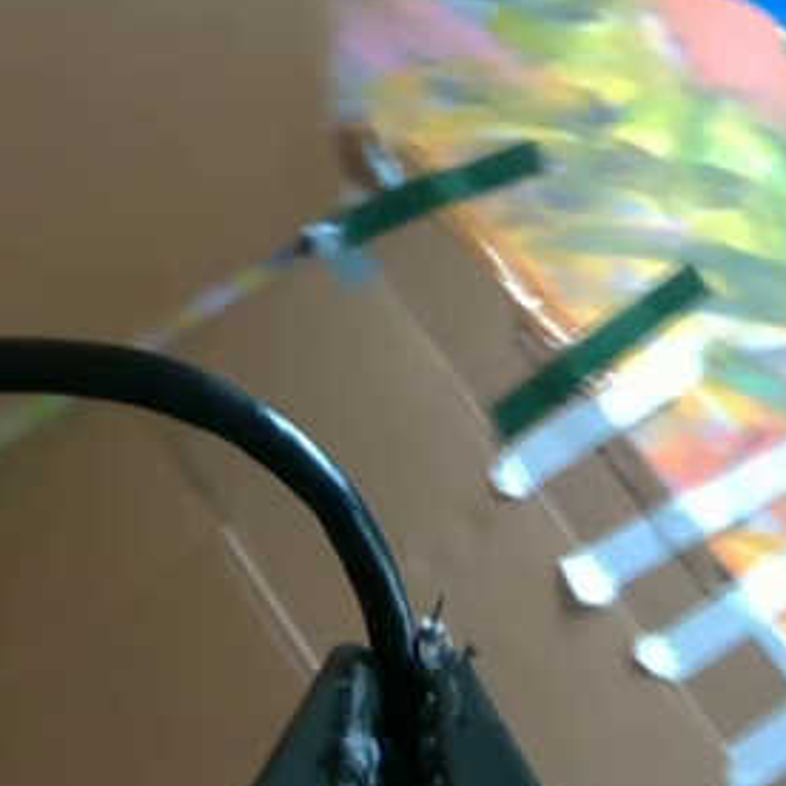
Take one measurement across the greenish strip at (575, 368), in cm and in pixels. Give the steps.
True size ≈ 30.6 cm
Opposite edges: (496, 425), (701, 280)
Apparent size = √((701 - 496)² + (425 - 280)²) = 251 px
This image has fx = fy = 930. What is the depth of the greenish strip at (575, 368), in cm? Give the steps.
Depth = focal length · true size / apparent size = 930 · 30.6 / 251 = 113.4 cm
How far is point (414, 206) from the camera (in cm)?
111.1
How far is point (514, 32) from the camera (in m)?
1.19
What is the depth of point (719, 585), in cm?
101.1
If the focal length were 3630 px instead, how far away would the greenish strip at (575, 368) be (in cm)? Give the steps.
Depth = focal length · true size / apparent size = 3630 · 30.6 / 251 = 442.5 cm
